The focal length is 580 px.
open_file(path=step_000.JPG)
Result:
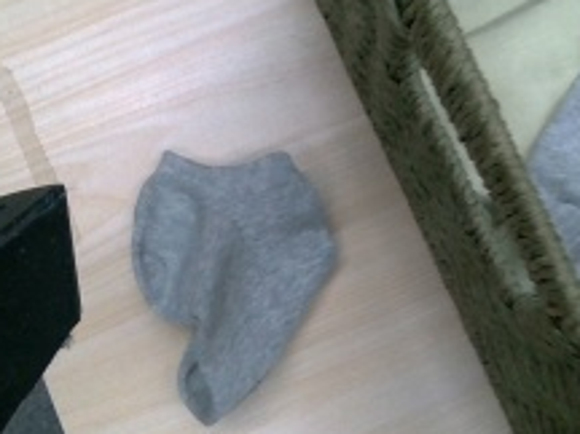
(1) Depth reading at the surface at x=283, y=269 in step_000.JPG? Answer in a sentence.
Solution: Relative to the camera, the surface at x=283, y=269 in step_000.JPG sits at a depth of 23.4 cm.
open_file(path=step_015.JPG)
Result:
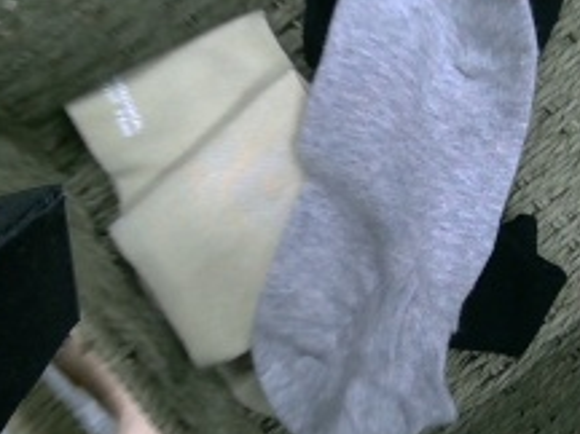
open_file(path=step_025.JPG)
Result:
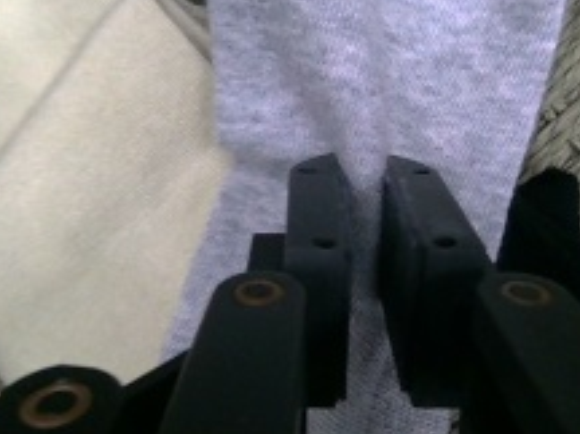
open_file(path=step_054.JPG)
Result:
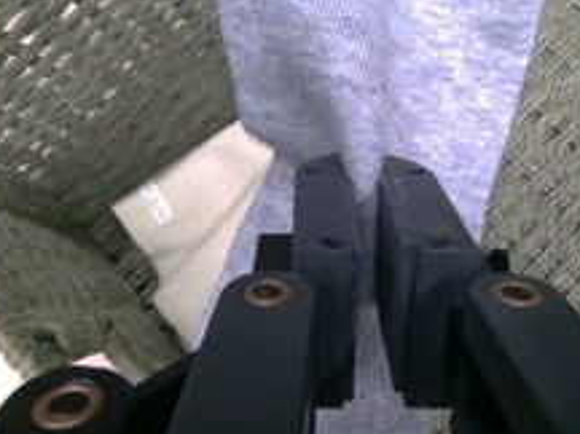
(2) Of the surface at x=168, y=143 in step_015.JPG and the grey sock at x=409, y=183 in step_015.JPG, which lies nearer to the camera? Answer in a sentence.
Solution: Comparing how far the surface at x=168, y=143 in step_015.JPG and the grey sock at x=409, y=183 in step_015.JPG are from the camera, the nearer is the grey sock at x=409, y=183 in step_015.JPG.
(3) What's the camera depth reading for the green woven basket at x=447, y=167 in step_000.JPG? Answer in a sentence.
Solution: The distance between the lens and the green woven basket at x=447, y=167 in step_000.JPG is 17.9 cm.
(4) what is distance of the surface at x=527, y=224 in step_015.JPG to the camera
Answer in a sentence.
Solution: The distance between the lens and the surface at x=527, y=224 in step_015.JPG is 19.7 cm.
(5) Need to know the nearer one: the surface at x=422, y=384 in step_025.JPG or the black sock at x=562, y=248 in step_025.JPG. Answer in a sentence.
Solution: From the camera's viewpoint, the closer of the surface at x=422, y=384 in step_025.JPG and the black sock at x=562, y=248 in step_025.JPG is the surface at x=422, y=384 in step_025.JPG.
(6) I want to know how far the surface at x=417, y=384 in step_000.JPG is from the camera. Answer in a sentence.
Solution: The surface at x=417, y=384 in step_000.JPG appears at a camera distance of 24.1 cm.
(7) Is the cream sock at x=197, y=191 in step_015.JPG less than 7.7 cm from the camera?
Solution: no
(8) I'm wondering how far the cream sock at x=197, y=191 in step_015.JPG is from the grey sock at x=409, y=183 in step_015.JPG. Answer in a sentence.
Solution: The vector from the grey sock at x=409, y=183 in step_015.JPG to the cream sock at x=197, y=191 in step_015.JPG has a length of 6.6 cm.
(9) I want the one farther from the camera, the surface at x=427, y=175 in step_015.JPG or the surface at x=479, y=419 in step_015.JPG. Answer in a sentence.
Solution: Of the surface at x=427, y=175 in step_015.JPG and the surface at x=479, y=419 in step_015.JPG, the more distant from the viewpoint is the surface at x=479, y=419 in step_015.JPG.
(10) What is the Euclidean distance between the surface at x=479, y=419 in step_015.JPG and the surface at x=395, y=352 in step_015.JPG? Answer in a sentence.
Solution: The straight-line distance between the surface at x=479, y=419 in step_015.JPG and the surface at x=395, y=352 in step_015.JPG is 8.3 cm.
